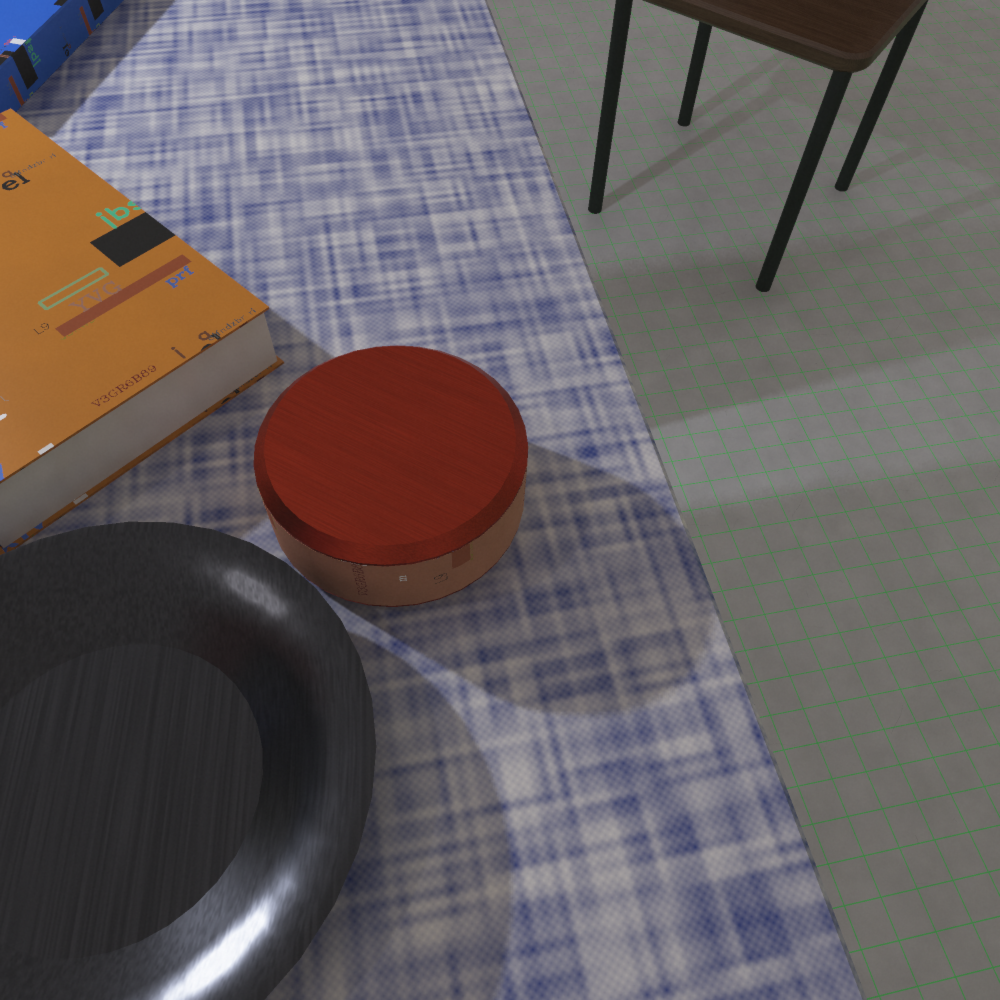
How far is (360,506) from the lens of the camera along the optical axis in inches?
9.78

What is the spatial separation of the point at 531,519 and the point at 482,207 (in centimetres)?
16.4

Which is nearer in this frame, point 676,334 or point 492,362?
point 492,362

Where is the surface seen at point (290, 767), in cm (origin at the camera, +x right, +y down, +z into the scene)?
(-5.7, 7.3, 23.3)

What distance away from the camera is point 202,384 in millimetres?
301

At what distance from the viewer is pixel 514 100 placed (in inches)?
16.71

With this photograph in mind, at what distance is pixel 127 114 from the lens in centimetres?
41.0

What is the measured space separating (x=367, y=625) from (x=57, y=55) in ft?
1.17

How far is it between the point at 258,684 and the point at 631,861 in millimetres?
116

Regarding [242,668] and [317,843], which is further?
[242,668]

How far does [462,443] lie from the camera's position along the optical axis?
26.2 cm

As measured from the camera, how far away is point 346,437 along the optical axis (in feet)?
0.86

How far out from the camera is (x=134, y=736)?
241 mm

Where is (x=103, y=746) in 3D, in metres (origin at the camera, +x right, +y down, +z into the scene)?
(-0.111, 0.069, 0.239)

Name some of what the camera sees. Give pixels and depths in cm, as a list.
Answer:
- can (393,474): 25.5 cm

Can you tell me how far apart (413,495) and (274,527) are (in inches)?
1.81

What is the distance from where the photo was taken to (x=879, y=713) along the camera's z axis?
1172 millimetres

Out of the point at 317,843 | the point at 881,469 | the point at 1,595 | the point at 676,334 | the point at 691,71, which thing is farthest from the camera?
the point at 691,71
